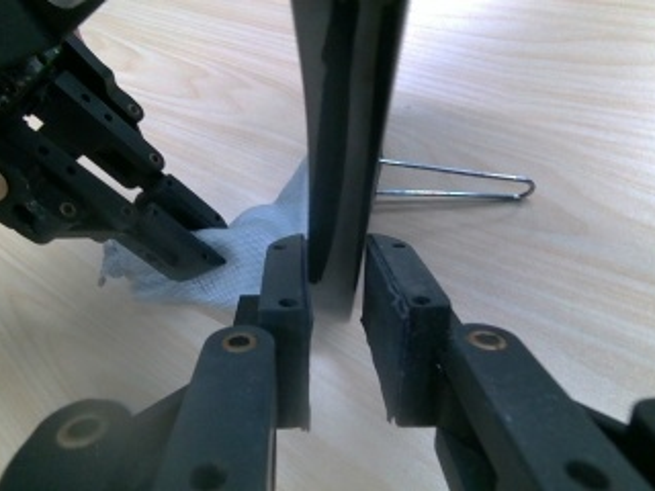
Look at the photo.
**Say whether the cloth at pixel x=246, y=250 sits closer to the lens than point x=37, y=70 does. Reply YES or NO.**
NO

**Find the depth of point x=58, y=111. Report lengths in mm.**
156 millimetres

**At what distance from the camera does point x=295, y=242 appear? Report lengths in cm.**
10.9 centimetres

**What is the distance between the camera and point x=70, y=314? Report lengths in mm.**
213 millimetres

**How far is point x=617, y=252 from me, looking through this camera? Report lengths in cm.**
18.8 centimetres

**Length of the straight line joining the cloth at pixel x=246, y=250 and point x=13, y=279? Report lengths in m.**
0.147 metres

